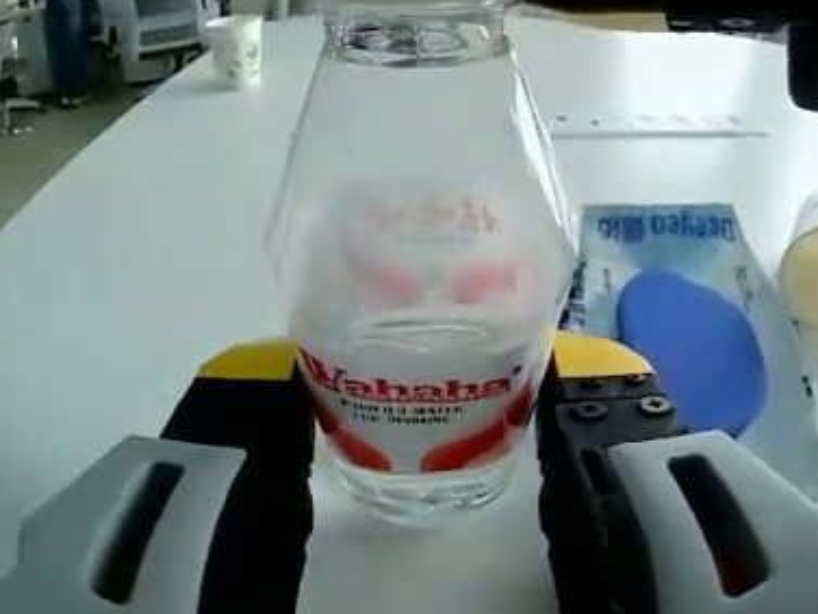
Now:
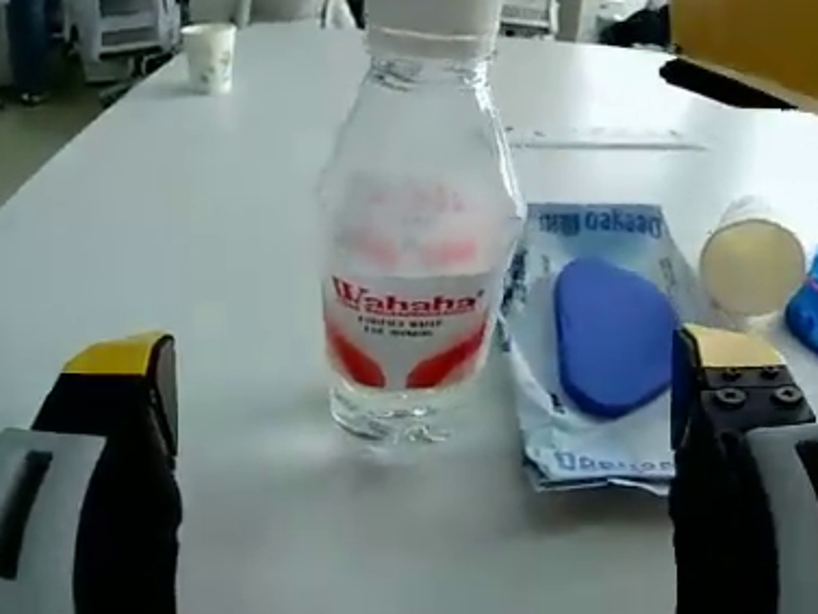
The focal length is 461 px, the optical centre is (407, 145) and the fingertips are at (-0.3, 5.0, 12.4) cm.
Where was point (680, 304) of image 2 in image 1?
[757, 321]
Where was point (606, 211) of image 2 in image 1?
[674, 213]
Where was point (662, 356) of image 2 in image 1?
[740, 388]
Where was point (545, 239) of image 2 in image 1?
[605, 248]
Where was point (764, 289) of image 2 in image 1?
out of view
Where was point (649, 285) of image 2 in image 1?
[724, 299]
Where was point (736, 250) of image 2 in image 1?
out of view
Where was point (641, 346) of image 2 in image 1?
[719, 372]
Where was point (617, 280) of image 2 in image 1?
[687, 295]
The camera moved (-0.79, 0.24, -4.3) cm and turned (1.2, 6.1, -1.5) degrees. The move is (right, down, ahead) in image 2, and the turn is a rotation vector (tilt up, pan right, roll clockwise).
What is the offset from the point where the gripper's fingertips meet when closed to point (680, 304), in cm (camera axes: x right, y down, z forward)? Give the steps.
Same point in image 1: (757, 321)
Lens distortion: too large to triangulate
Depth ≈ 22.8 cm
Right of the camera ≈ 16.2 cm
Down from the camera ≈ 9.5 cm
Offset = (right, down, depth) - fingertips = (16.2, 9.5, 22.8) - (-0.3, 5.0, 12.4) = (16.5, 4.5, 10.4) cm
If I closed now, would that point be between the fingertips? no
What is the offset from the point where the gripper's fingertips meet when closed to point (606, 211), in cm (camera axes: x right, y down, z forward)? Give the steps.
Same point in image 1: (674, 213)
Lens distortion: too large to triangulate
Depth ≈ 29.4 cm
Right of the camera ≈ 13.6 cm
Down from the camera ≈ 4.5 cm
Offset = (right, down, depth) - fingertips = (13.6, 4.5, 29.4) - (-0.3, 5.0, 12.4) = (13.9, -0.5, 17.0) cm
If I closed now, would that point be between the fingertips? no
